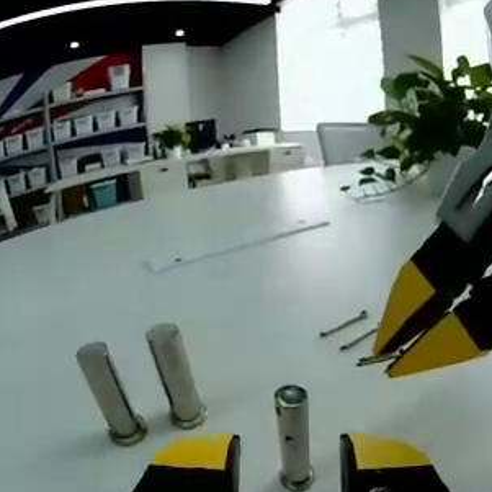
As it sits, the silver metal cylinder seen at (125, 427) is 6.4cm tall.
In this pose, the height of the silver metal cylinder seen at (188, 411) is 6.3cm.
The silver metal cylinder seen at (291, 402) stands 6.1cm high.
